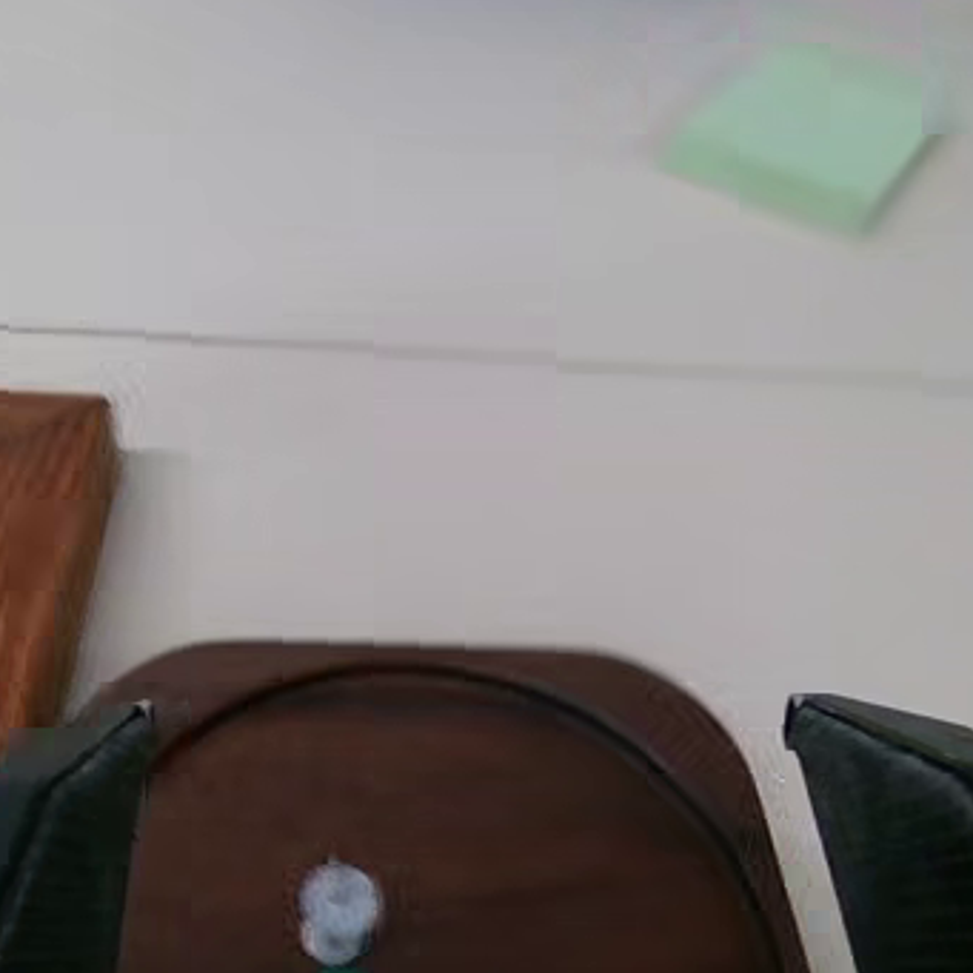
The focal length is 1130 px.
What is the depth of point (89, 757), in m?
0.09
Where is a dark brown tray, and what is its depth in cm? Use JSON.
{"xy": [554, 880], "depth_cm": 14.9}
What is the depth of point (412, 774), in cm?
15.8
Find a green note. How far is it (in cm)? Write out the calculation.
Location: (814, 135)
Edge pixels: (712, 97), (913, 164)
Apparent size = sqrt((913 - 712)^2 + (164 - 97)^2) = 212 px
Physical size ≈ 5.7 cm
Depth = focal length * physical size / apparent size = 1130 * 5.7 / 212 = 30.4 cm
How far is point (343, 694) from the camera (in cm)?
16.4
